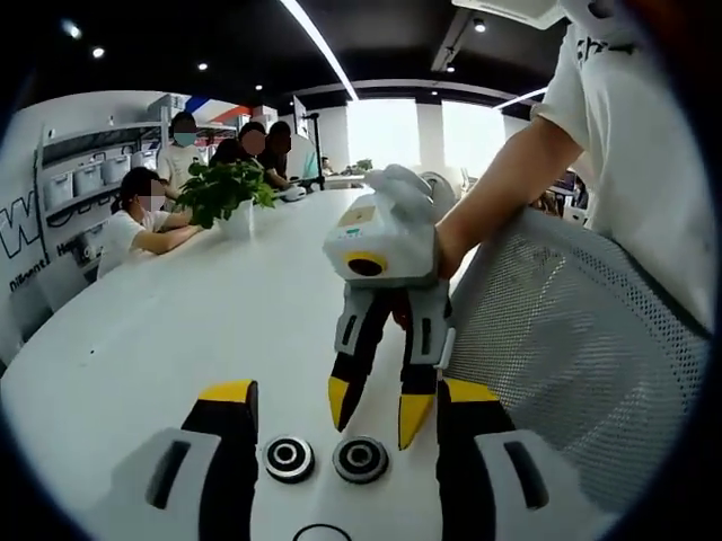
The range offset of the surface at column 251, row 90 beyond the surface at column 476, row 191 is 9.9ft.
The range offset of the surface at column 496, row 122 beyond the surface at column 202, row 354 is 13.1ft.
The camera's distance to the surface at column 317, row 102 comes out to 15.1ft.
